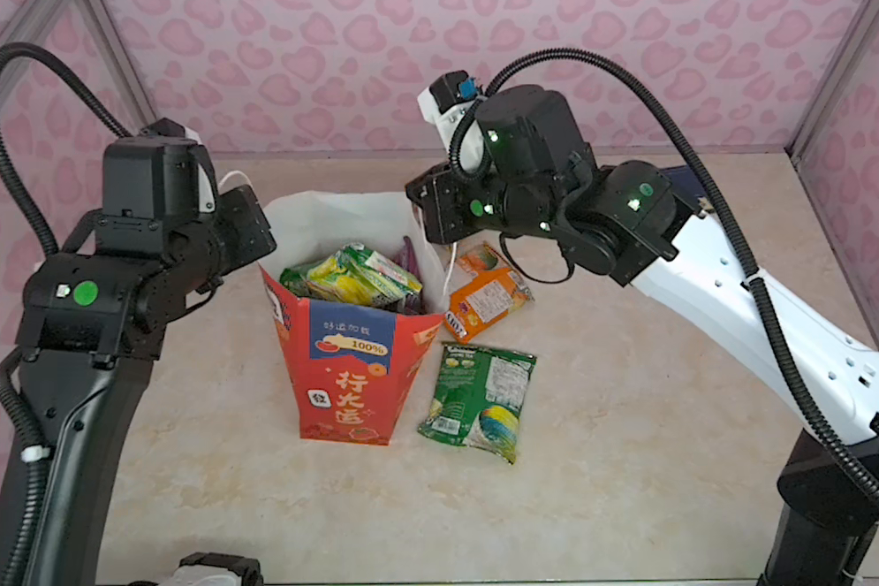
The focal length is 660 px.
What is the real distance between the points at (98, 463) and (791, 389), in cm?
42.9
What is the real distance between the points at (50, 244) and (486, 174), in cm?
33.4
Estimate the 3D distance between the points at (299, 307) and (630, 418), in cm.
51.3
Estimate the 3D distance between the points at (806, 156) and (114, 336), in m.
1.240
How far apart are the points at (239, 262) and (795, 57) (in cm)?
98.5
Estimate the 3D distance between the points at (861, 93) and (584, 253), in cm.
88.9
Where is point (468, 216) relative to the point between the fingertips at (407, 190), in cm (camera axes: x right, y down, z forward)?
6.0, 2.6, -9.5
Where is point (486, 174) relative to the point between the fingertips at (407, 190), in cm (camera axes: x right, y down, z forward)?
7.5, -1.0, -11.0
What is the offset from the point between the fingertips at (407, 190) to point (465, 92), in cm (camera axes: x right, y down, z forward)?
5.7, -8.2, -10.5
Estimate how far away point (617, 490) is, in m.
0.849
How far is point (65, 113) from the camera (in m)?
0.963
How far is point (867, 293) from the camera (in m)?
1.086
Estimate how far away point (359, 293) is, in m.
0.774
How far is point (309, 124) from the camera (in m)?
1.202
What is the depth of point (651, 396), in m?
0.933
